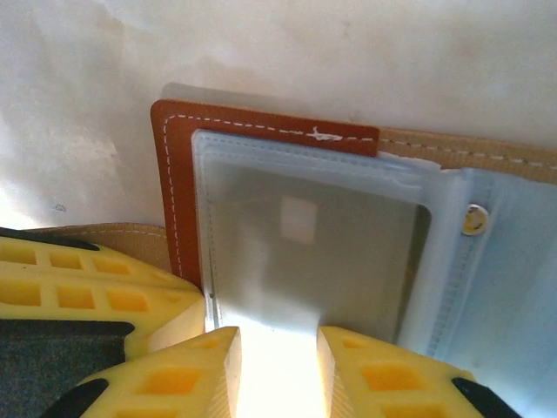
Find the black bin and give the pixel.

can't see any black bin

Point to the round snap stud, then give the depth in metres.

column 473, row 219, 0.069 metres

